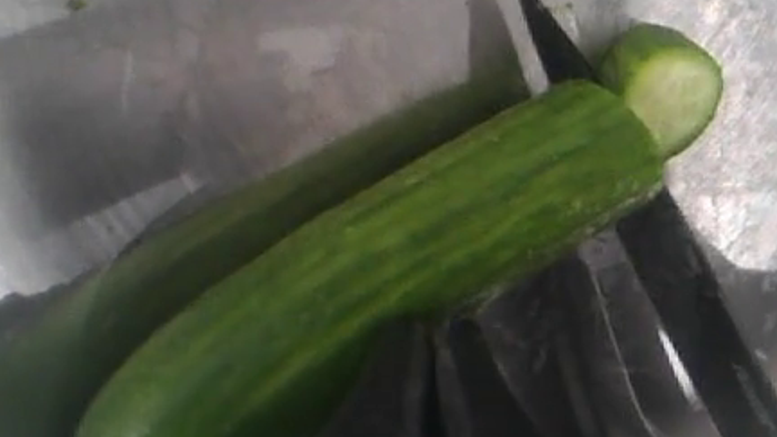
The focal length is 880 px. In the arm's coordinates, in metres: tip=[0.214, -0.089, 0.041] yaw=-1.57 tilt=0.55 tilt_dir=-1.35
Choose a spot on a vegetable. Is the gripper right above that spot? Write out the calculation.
Vegetable: at (384, 288)
Spot straight below the gripper: (342, 311)
Offset right in the picture ≈ -0.008 m (measured parallel to the ground, though from here the point appears right of the landing spot)
Offset up in the picture ≈ 0.016 m
Picture right, in the arm's axes = (cos(yaw), sin(yaw)) = (cos(-1.57), sin(-1.57)) = (0.001, -1.000)
Picture up, in the arm's axes = (-sin(yaw), cos(yaw)) = (1.000, 0.001)
Move = offset right × picture right + offset up × picture up = -0.008 × (0.001, -1.000) + 0.016 × (1.000, 0.001) = (0.016, 0.008) m
New position = tip + move = (0.214, -0.089) + (0.016, 0.008) = (0.230, -0.081) m
Distance to move = √(0.016² + 0.008²) = 0.018 m
Lined up (within 0.02 m)? 0.018 < 0.02, so yes
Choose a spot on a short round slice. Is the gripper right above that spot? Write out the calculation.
Short round slice: at (664, 81)
Spot straight below the gripper: (342, 311)
Offset right in the picture ≈ 0.052 m
Offset up in the picture ≈ 0.036 m
Picture right, in the arm's axes = (cos(yaw), sin(yaw)) = (cos(-1.57), sin(-1.57)) = (0.001, -1.000)
Picture up, in the arm's axes = (-sin(yaw), cos(yaw)) = (1.000, 0.001)
Move = offset right × picture right + offset up × picture up = 0.052 × (0.001, -1.000) + 0.036 × (1.000, 0.001) = (0.036, -0.052) m
New position = tip + move = (0.214, -0.089) + (0.036, -0.052) = (0.250, -0.141) m
Distance to move = √(0.036² + (-0.052)²) = 0.063 m
Lined up (within 0.02 m)? 0.063 ≥ 0.02, so no
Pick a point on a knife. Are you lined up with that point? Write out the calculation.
Knife: at (691, 295)
Spot straight below the gripper: (342, 311)
Offset right in the picture ≈ 0.057 m
Offset up in the picture ≈ -0.001 m
Picture right, in the arm's axes = (cos(yaw), sin(yaw)) = (cos(-1.57), sin(-1.57)) = (0.001, -1.000)
Picture up, in the arm's axes = (-sin(yaw), cos(yaw)) = (1.000, 0.001)
Move = offset right × picture right + offset up × picture up = 0.057 × (0.001, -1.000) + (-0.001) × (1.000, 0.001) = (-0.001, -0.057) m
New position = tip + move = (0.214, -0.089) + (-0.001, -0.057) = (0.213, -0.146) m
Distance to move = √((-0.001)² + (-0.057)²) = 0.057 m
Lined up (within 0.02 m)? 0.057 ≥ 0.02, so no
